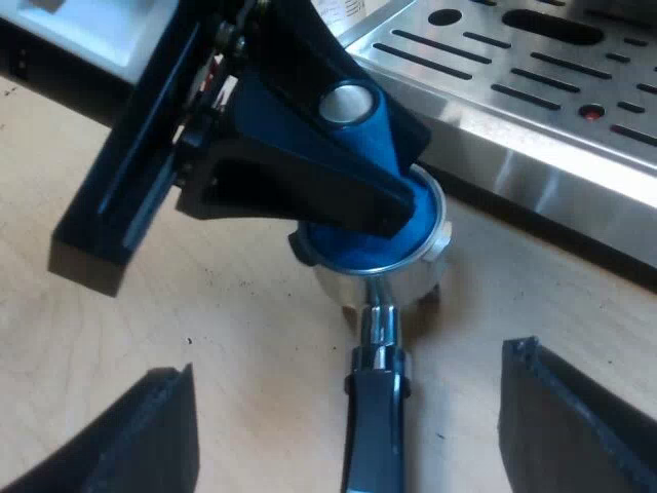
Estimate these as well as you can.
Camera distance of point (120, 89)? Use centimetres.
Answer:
18.8
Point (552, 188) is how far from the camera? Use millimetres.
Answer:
273
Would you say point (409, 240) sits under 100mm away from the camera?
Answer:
No
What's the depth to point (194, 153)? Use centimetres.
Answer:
18.5
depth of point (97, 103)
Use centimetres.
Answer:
19.4
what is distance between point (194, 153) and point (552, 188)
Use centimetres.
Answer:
16.2
